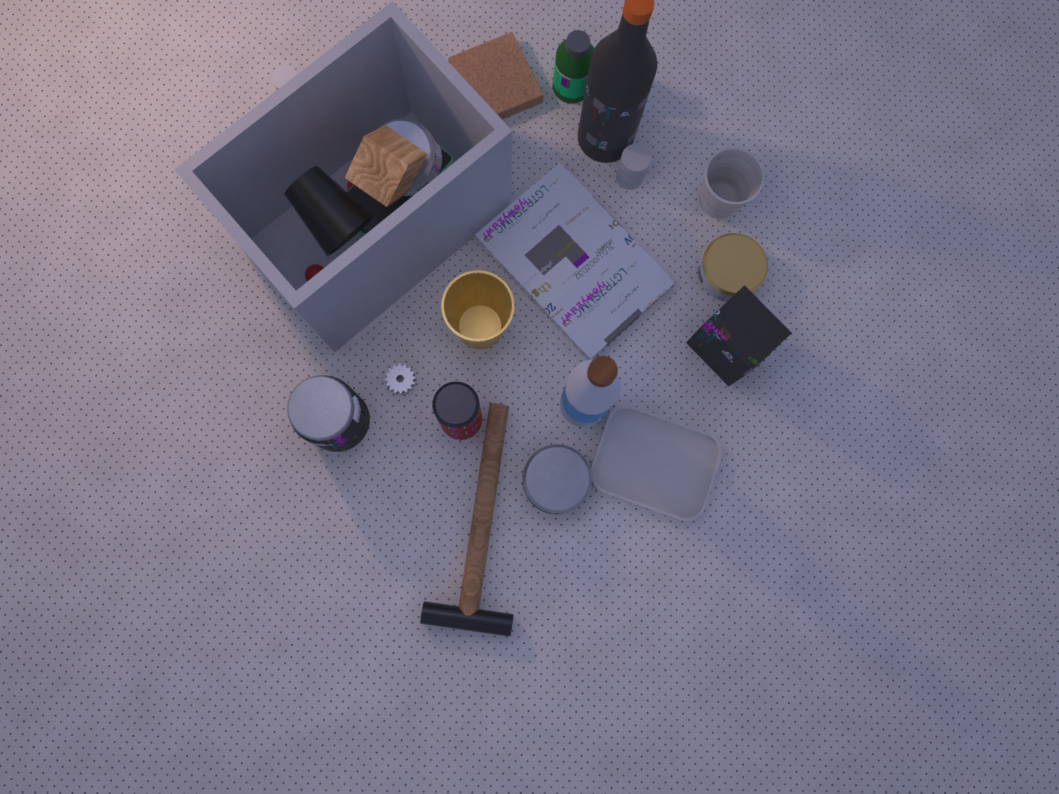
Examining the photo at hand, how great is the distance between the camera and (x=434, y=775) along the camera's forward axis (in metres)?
1.05

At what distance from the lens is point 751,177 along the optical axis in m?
1.12

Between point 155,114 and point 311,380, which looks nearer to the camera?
point 311,380

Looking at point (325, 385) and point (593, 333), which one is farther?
point (593, 333)

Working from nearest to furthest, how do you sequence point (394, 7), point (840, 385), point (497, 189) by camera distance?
point (394, 7), point (497, 189), point (840, 385)

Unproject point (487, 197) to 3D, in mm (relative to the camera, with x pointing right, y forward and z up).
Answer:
(-51, 1063, 242)

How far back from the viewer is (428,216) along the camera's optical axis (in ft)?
3.19

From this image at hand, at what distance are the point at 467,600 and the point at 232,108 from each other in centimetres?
71.6

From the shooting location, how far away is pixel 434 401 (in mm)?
985

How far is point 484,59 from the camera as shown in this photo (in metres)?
1.17

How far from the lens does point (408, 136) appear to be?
3.340 ft

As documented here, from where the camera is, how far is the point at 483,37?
1199 mm

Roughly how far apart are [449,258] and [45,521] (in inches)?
23.55

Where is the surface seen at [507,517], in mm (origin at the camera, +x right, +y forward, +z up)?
(-27, 1099, -151)

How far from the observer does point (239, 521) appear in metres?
1.09

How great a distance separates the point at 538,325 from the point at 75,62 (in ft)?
2.35

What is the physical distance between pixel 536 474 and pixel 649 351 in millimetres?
222
